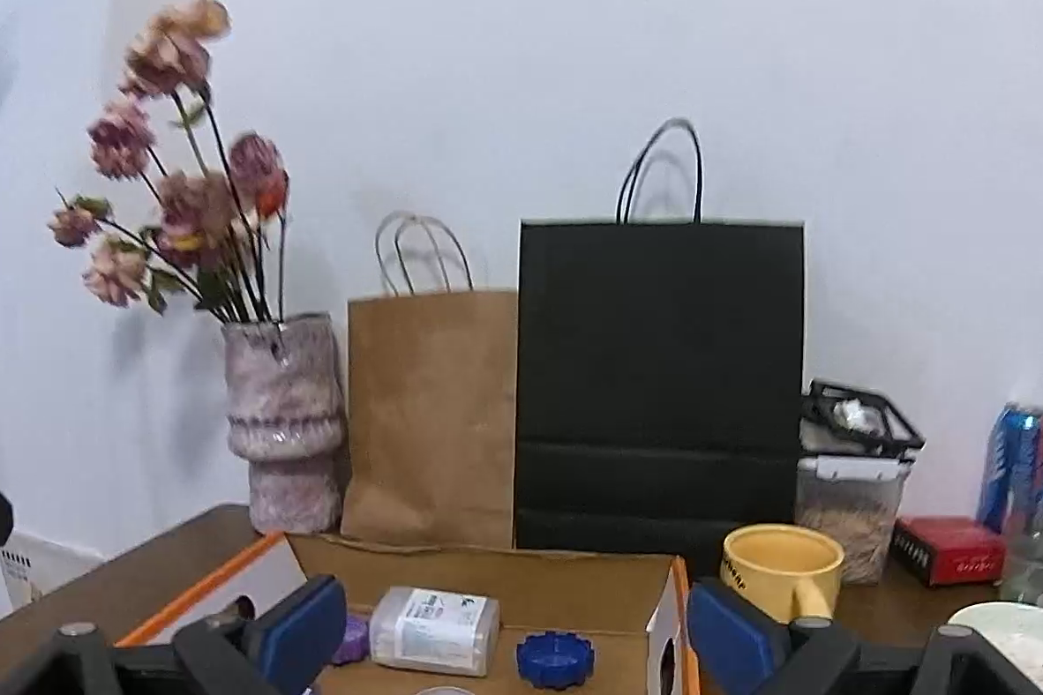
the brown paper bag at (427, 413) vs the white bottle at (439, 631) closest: The white bottle.
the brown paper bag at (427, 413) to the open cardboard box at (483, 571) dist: 22 centimeters.
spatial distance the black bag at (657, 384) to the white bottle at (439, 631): 28 centimeters.
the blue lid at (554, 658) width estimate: 5 centimeters.
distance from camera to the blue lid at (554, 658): 43 centimeters.
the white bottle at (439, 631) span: 9 centimeters.
